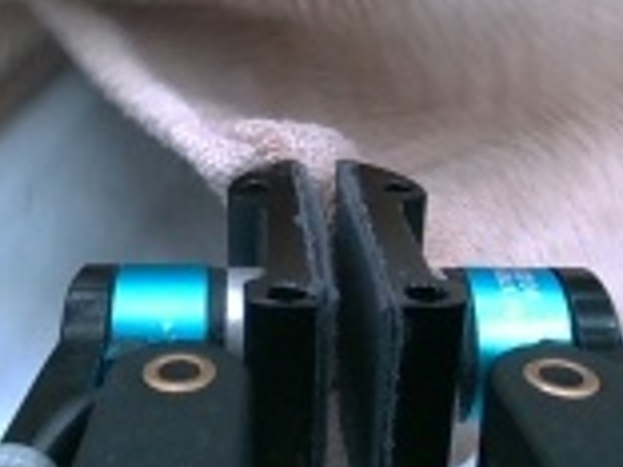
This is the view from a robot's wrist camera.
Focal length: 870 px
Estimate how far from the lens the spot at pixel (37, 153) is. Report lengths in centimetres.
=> about 16.0 cm
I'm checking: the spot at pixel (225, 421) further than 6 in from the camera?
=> no
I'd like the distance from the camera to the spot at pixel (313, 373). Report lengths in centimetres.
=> about 8.2 cm
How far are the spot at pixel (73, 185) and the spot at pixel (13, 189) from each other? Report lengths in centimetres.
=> about 1.1 cm
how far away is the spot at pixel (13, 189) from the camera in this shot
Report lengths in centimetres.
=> about 15.7 cm
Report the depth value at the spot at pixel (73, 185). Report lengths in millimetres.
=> about 159 mm
